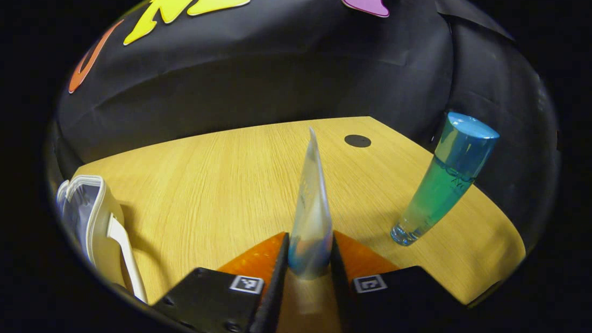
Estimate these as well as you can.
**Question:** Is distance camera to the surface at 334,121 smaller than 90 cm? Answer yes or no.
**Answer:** yes

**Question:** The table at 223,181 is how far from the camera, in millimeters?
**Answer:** approximately 220 mm

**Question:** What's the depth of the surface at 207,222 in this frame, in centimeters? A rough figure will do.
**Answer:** approximately 16 cm

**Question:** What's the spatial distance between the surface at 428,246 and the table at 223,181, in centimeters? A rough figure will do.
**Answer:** approximately 27 cm

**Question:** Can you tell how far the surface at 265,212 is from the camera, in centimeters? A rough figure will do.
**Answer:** approximately 18 cm

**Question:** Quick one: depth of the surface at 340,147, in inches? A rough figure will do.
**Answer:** approximately 12 in

